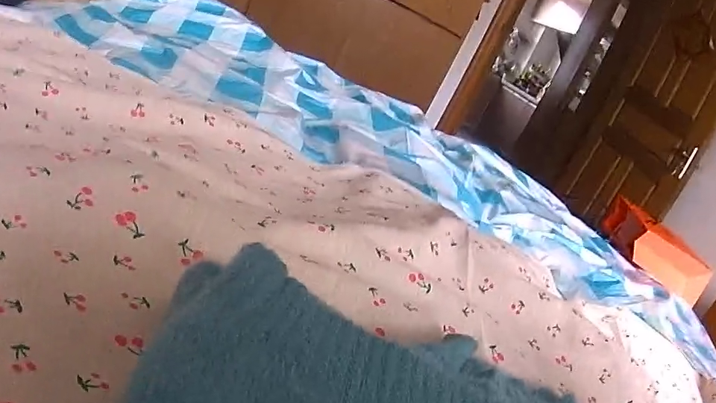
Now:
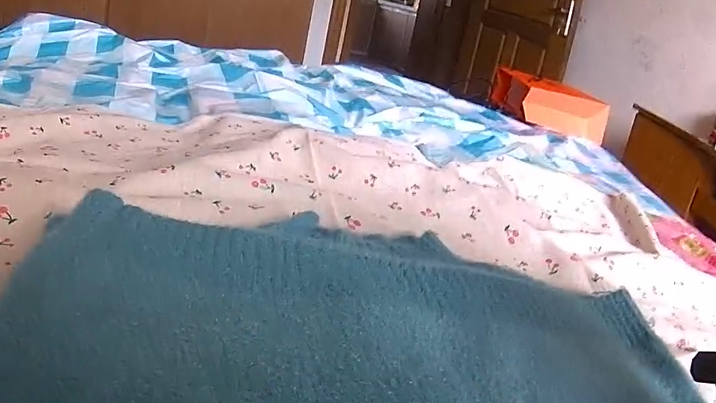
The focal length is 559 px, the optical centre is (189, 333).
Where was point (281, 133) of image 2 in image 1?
[441, 220]
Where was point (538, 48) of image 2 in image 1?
[648, 182]
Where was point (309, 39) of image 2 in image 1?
[435, 99]
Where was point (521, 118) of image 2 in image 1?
[628, 256]
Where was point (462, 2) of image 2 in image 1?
[588, 111]
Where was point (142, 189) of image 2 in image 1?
[294, 242]
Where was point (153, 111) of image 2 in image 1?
[300, 139]
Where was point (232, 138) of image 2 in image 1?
[384, 204]
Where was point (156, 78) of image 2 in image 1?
[301, 100]
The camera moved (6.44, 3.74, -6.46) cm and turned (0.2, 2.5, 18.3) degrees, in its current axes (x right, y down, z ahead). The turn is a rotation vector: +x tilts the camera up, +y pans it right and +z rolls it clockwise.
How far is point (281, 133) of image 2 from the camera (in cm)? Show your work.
Same point in image 1: (441, 220)
Lens distortion: too large to triangulate
Depth by eye ≈ 49.0 cm
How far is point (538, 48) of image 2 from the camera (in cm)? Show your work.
Same point in image 1: (648, 182)
Lens distortion: too large to triangulate
Depth by eye ≈ 201.7 cm
